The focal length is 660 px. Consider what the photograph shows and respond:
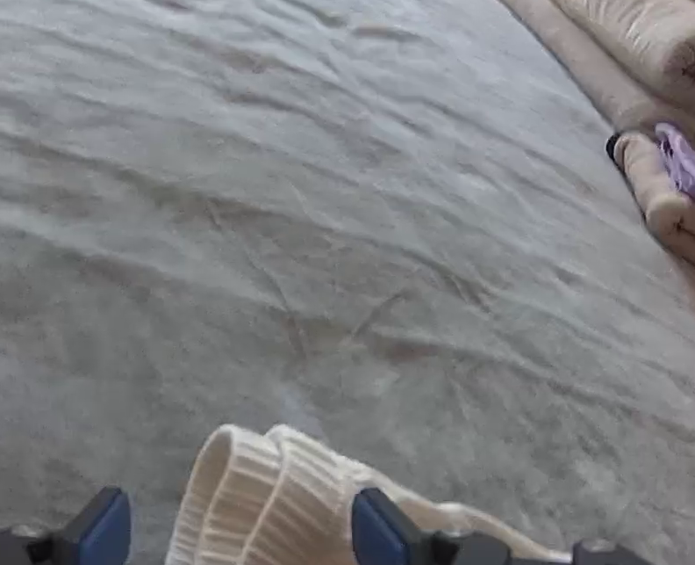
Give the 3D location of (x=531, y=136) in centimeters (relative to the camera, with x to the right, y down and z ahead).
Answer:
(18.4, -14.5, 62.3)

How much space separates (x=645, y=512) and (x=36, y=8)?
44.8cm

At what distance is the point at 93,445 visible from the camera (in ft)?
0.58

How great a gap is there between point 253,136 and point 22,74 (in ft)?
0.42

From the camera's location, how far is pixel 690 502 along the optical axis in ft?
1.07

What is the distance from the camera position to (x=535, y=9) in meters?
1.14

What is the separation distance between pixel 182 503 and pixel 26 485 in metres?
0.05

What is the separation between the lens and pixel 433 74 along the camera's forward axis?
0.61 m

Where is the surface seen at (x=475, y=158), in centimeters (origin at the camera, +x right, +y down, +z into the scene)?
(10.0, -9.5, 49.4)

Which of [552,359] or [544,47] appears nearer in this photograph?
[552,359]

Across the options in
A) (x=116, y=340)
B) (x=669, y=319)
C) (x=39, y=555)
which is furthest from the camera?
(x=669, y=319)

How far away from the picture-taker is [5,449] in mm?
161

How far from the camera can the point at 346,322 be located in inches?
10.83

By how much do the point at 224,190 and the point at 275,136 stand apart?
0.07 metres

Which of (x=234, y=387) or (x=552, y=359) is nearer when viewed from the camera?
(x=234, y=387)

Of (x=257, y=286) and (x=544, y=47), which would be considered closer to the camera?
(x=257, y=286)

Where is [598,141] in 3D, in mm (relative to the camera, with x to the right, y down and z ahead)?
(318, -179, 768)

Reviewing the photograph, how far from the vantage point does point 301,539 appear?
16.6 centimetres

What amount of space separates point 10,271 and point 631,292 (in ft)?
1.44

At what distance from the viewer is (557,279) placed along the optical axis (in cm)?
42.1

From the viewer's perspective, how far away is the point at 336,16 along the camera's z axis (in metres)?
0.60

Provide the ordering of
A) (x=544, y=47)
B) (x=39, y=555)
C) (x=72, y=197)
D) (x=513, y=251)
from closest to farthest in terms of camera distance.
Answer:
(x=39, y=555) → (x=72, y=197) → (x=513, y=251) → (x=544, y=47)

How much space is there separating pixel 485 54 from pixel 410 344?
2.037ft
